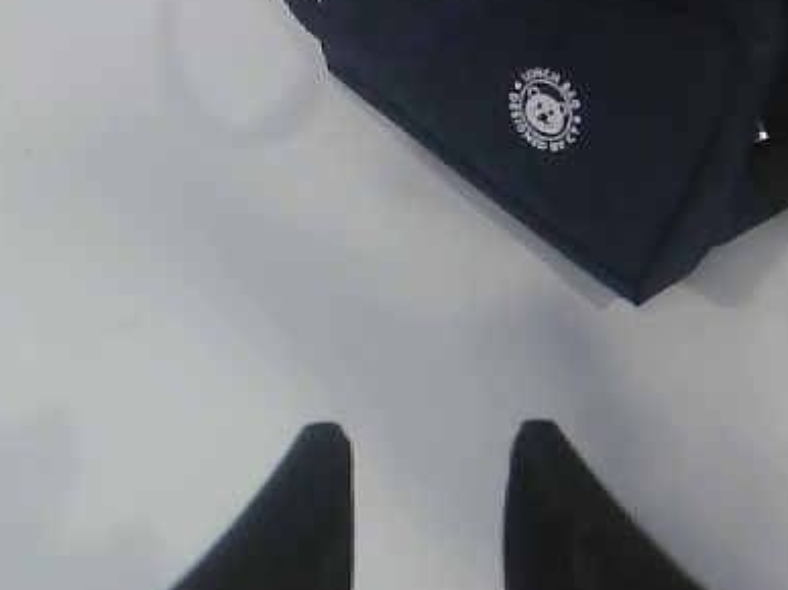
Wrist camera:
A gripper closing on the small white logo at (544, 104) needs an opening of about 3.2 cm.
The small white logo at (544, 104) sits 37.9 cm from the camera.
